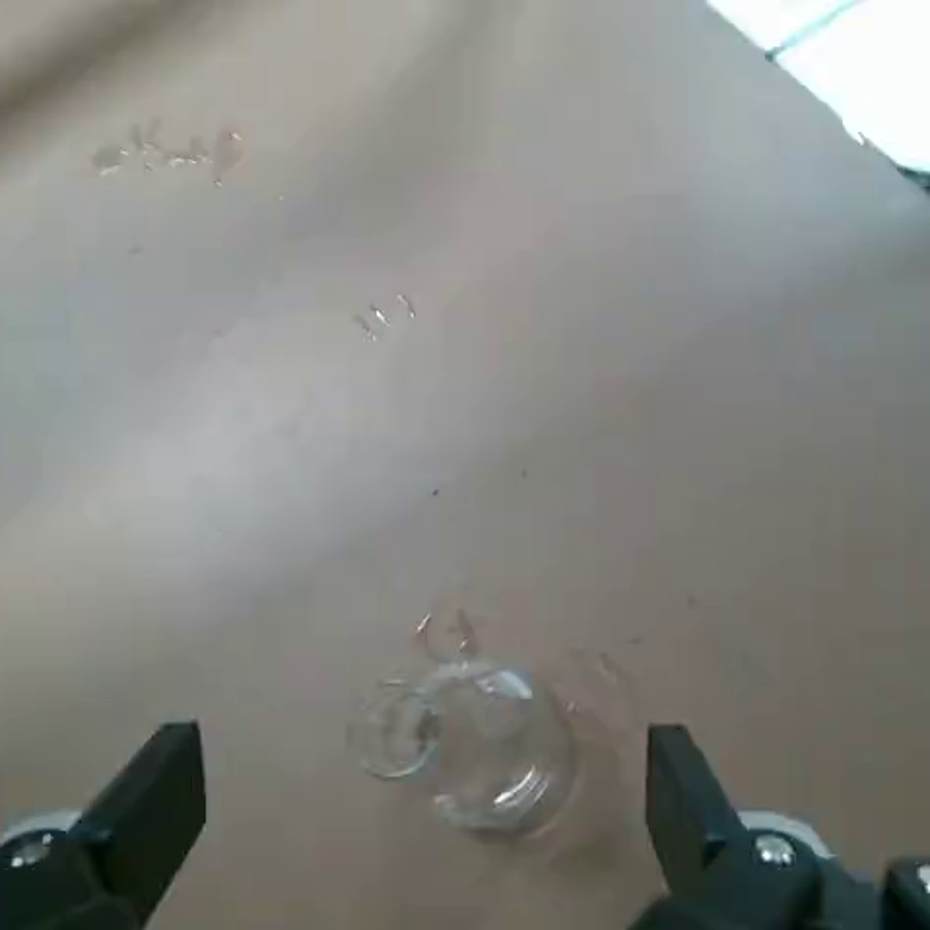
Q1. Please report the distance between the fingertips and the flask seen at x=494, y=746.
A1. about 26.7cm

